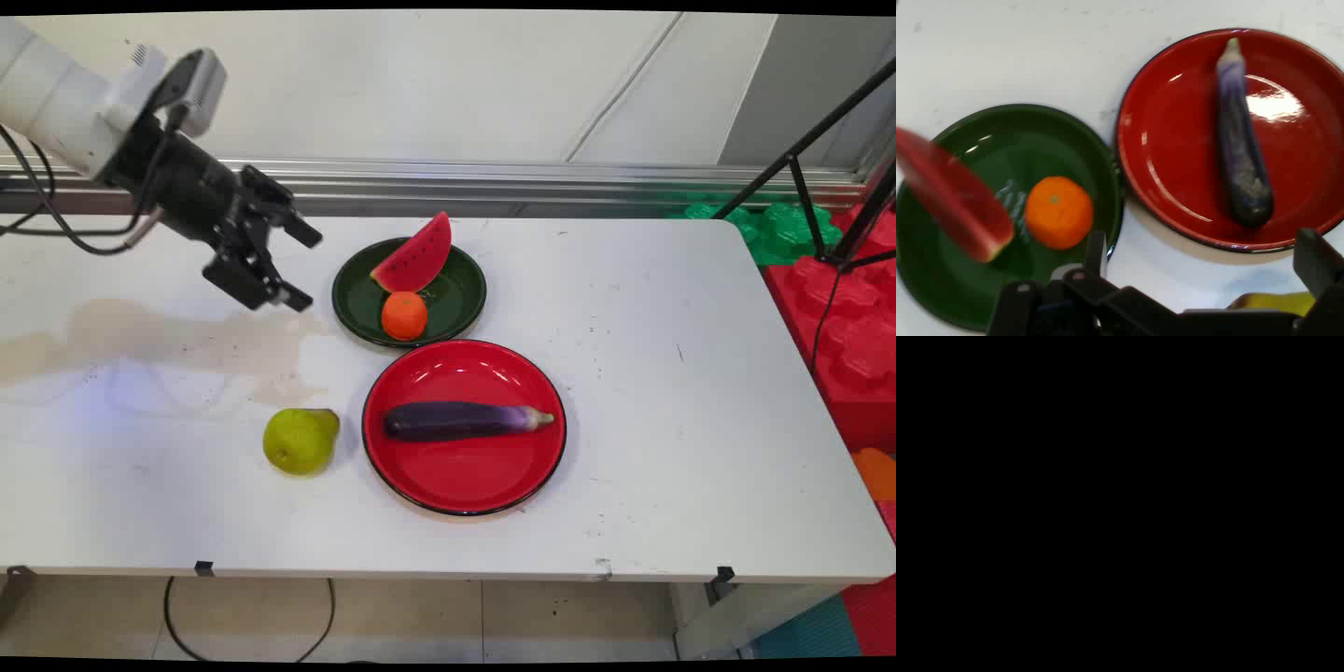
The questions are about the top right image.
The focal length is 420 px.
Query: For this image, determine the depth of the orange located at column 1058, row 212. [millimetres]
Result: 379 millimetres.
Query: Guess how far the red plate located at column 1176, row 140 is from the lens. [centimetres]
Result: 44.6 centimetres.
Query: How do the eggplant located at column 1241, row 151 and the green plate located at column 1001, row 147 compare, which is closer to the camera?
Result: The eggplant.
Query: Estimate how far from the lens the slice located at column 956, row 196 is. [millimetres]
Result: 368 millimetres.
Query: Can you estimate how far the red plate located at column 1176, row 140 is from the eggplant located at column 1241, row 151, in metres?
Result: 0.075 metres.
